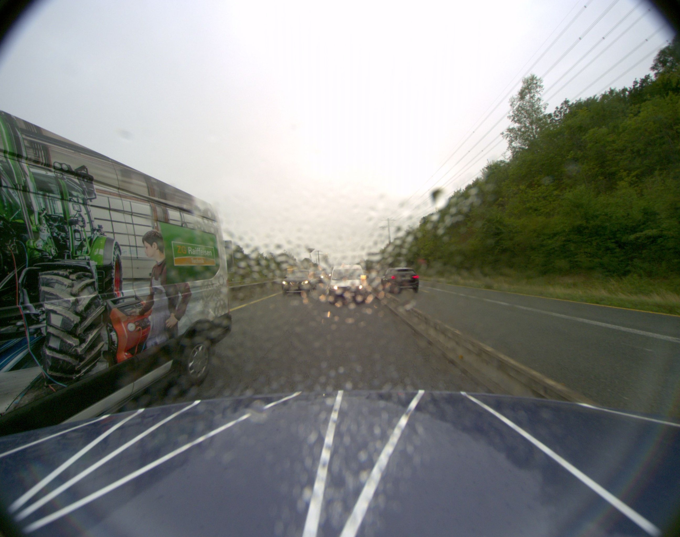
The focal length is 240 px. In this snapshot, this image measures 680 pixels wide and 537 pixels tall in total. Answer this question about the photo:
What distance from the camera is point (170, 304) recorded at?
278cm

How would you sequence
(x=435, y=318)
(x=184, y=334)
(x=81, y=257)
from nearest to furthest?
(x=81, y=257), (x=184, y=334), (x=435, y=318)

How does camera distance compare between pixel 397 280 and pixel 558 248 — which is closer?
pixel 397 280

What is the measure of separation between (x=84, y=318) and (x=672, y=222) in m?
18.1

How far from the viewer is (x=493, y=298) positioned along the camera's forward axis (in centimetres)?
1185

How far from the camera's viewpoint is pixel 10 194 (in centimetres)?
154

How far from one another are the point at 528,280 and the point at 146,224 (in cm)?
2007

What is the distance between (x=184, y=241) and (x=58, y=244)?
4.78 ft

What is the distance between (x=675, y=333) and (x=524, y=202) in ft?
65.9

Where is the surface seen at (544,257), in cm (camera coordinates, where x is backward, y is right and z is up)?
(-1507, 1280, 88)

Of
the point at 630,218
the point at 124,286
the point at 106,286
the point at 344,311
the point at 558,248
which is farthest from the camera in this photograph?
the point at 558,248

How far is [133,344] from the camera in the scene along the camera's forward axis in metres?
2.29

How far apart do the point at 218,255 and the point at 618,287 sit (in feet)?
52.5

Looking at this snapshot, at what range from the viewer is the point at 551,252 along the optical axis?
579 inches

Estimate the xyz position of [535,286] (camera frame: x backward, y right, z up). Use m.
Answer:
(-14.34, 11.64, -0.94)

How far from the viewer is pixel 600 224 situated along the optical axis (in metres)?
11.8

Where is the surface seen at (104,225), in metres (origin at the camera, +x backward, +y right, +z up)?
(-2.12, -2.11, 0.41)

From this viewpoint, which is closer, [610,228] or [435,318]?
[435,318]

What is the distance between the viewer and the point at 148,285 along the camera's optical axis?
2504 millimetres

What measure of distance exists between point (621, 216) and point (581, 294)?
402cm

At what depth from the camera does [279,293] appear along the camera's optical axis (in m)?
17.9

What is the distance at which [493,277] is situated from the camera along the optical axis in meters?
19.8
